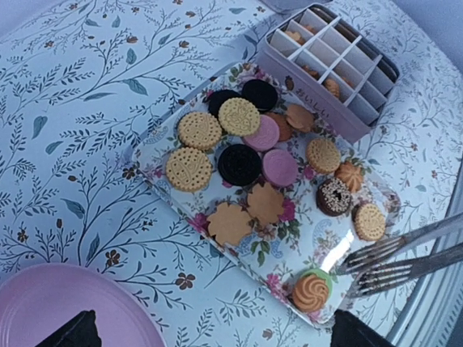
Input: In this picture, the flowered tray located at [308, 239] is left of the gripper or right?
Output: Right.
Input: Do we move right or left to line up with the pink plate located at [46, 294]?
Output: Left.
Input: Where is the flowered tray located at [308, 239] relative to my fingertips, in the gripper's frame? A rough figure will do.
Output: Right: 0.10 metres; down: 0.09 metres; forward: 0.18 metres.
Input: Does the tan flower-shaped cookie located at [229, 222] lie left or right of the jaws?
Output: Right.
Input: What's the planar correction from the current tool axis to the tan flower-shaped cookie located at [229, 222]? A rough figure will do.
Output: Right: 0.01 metres; down: 0.06 metres.
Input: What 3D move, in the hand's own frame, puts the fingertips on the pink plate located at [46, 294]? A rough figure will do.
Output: Left: 0.16 metres; down: 0.10 metres; forward: 0.09 metres.
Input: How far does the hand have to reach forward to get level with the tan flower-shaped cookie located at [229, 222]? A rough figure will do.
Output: About 0.17 metres.
